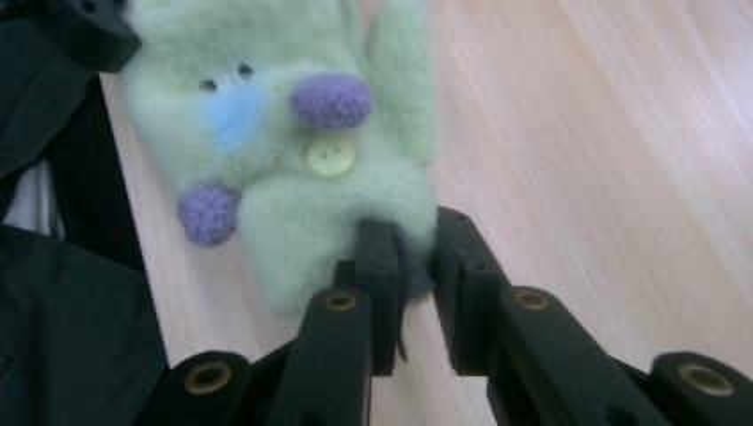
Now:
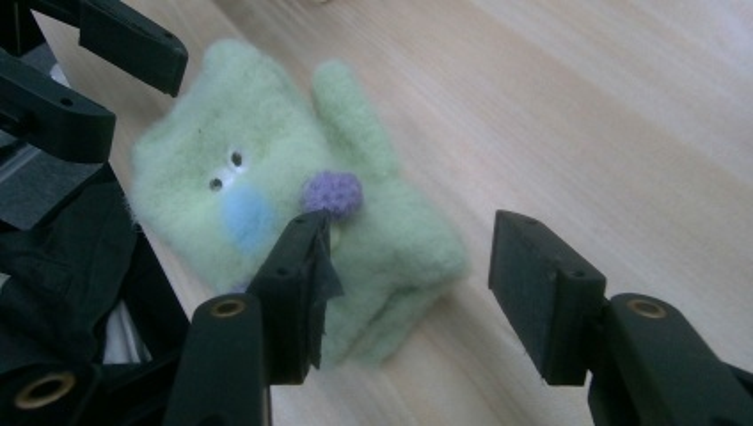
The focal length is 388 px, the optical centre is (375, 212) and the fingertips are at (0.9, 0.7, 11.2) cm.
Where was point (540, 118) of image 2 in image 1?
[575, 139]
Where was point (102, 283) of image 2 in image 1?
[25, 130]
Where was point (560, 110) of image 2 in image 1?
[595, 139]
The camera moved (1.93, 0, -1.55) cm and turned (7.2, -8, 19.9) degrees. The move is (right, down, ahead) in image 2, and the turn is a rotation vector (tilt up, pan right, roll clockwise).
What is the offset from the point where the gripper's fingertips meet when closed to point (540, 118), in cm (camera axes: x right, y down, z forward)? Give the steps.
Same point in image 1: (575, 139)
Lens distortion: small
With the camera's turn undone = (575, 139) rotated by (-7.2, 8, -19.9) degrees = (610, 108)
Parallax in x = 610 − 540 = 70 px
Pixels from centre = 610 − 375 = 235 px
Depth = (focal length × move right − pixels from centre × move ahead) ÷ parallax = (388 × 1.93 − 235 × (-1.55)) ÷ 70 = (748.84 − (-364.25)) ÷ 70 = 1113.09 ÷ 70 = 15.9 cm
Right of the camera = (x − centre x) × depth ÷ focal length = (540 − 375) × 15.9 ÷ 388 = 6.8 cm
Down from the camera = (y − centre y) × depth ÷ focal length = (118 − 212) × 15.9 ÷ 388 = -3.9 cm
Offset = (right, down, depth) − fingertips = (6.8, -3.9, 15.9) − (0.9, 0.7, 11.2) = (5.9, -4.6, 4.7) cm
Would the fingertips close on that exact spot? no
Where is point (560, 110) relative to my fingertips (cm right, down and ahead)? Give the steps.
Same point in image 1: (595, 139)
Lens distortion: small
With the camera's turn undone = (595, 139) rotated by (-7.2, 8, -19.9) degrees = (631, 100)
Parallax in x = 631 − 560 = 71 px
Pixels from centre = 631 − 375 = 256 px
Depth = (focal length × move right − pixels from centre × move ahead) ÷ parallax = (388 × 1.93 − 256 × (-1.55)) ÷ 71 = (748.84 − (-396.8)) ÷ 71 = 1145.64 ÷ 71 = 16.1 cm
Right of the camera = (x − centre x) × depth ÷ focal length = (560 − 375) × 16.1 ÷ 388 = 7.7 cm
Down from the camera = (y − centre y) × depth ÷ focal length = (110 − 212) × 16.1 ÷ 388 = -4.2 cm
Offset = (right, down, depth) − fingertips = (7.7, -4.2, 16.1) − (0.9, 0.7, 11.2) = (6.8, -4.9, 4.9) cm
Would the fingertips close on that exact spot? no
